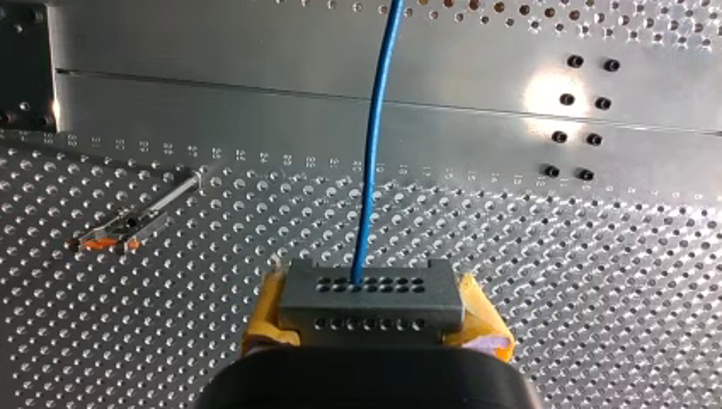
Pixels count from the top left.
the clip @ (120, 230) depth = 0.308m
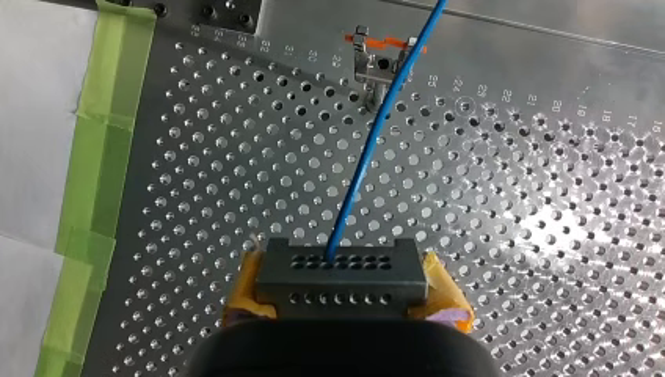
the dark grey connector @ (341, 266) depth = 0.126m
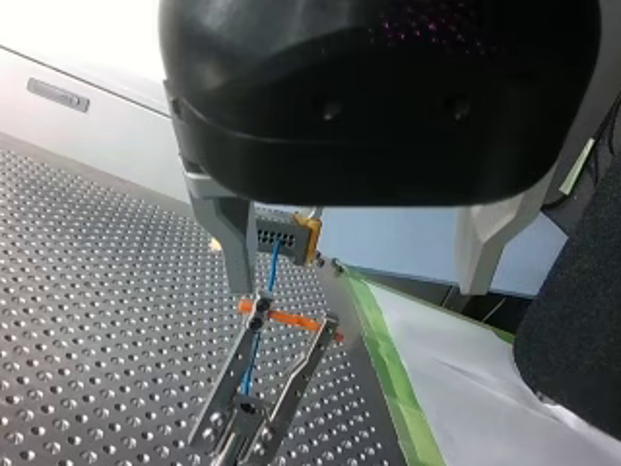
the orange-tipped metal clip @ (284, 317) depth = 0.200m
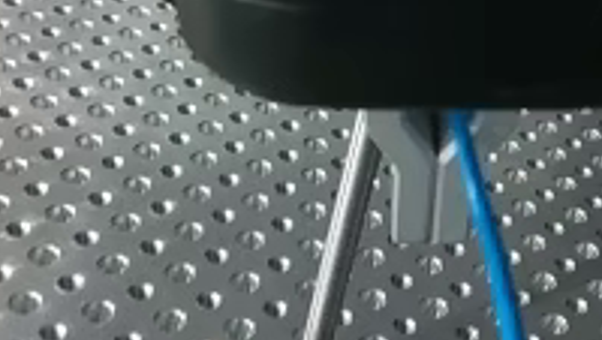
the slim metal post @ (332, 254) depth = 0.218m
